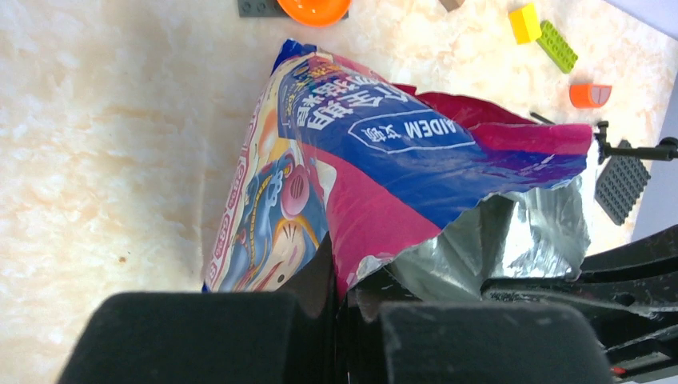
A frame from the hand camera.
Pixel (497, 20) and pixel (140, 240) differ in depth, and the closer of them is pixel (140, 240).
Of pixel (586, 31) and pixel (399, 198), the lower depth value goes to pixel (399, 198).
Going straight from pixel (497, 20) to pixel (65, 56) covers 0.545 m.
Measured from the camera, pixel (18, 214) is 0.333 m away.
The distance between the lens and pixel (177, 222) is 0.391 m.
